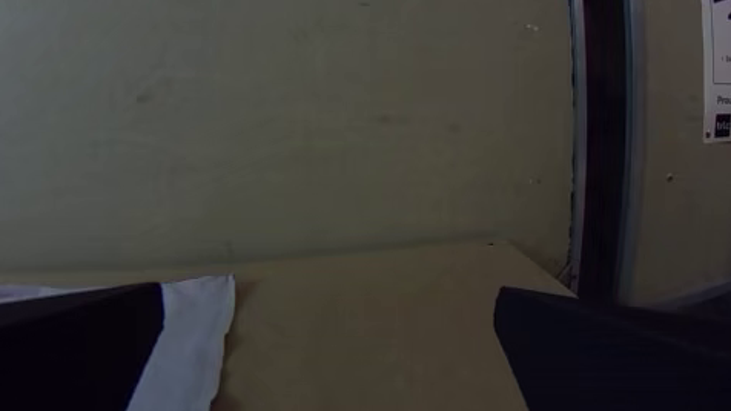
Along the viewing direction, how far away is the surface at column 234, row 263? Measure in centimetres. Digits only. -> 54.7
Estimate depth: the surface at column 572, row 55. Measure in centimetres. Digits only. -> 57.6
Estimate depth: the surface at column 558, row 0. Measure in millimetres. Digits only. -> 557
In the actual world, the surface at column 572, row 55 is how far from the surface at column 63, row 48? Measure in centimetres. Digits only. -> 57.9
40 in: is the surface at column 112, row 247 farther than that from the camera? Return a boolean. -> false
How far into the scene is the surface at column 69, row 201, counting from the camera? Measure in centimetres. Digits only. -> 52.6
